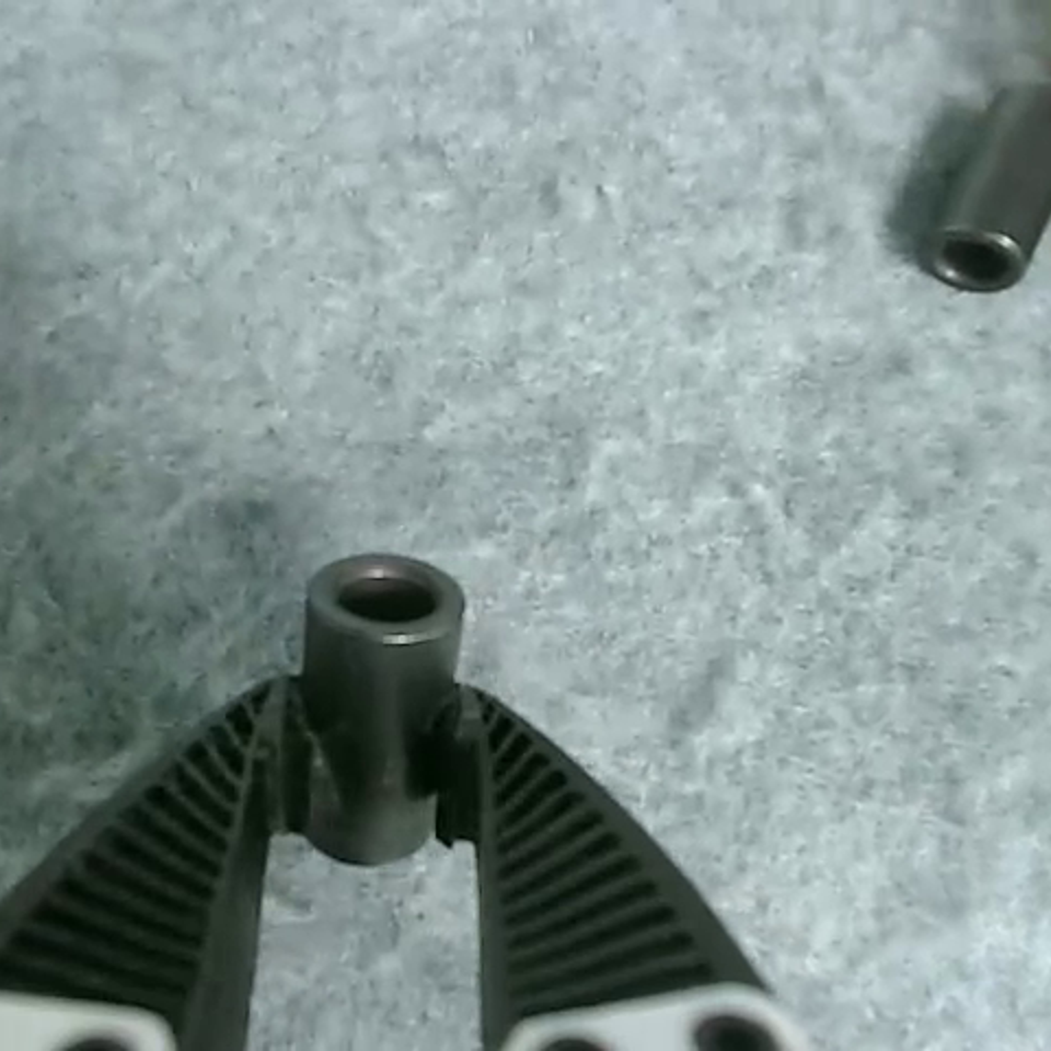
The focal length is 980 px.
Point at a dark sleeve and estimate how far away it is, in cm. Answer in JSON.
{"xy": [384, 701], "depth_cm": 12.0}
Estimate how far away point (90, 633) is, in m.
0.17
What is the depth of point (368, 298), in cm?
18.7
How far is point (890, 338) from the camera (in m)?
0.18
